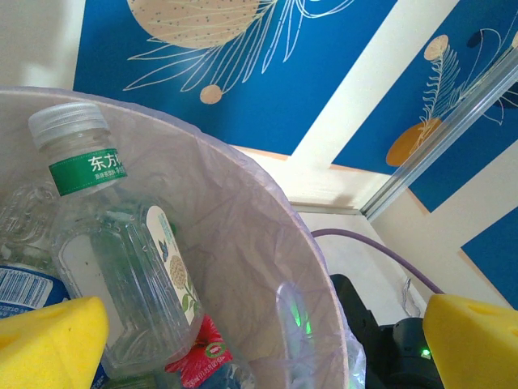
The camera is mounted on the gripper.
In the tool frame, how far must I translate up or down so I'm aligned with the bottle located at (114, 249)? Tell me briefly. You'd move 0.032 m down.
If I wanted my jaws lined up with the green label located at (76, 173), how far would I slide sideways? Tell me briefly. From here, 0.105 m left.
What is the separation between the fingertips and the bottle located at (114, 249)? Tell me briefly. Looks like 0.117 m.
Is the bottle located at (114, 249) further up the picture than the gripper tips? Yes.
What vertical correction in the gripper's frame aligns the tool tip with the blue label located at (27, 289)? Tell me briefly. Shift 0.050 m down.
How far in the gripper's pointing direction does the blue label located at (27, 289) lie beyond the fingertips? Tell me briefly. The blue label located at (27, 289) is 0.063 m ahead.
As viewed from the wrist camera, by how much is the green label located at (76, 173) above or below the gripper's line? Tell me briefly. Target offset 0.005 m up.
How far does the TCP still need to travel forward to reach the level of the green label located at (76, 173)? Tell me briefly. 0.095 m or so.
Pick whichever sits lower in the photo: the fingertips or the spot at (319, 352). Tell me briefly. The spot at (319, 352) is lower in the photo.
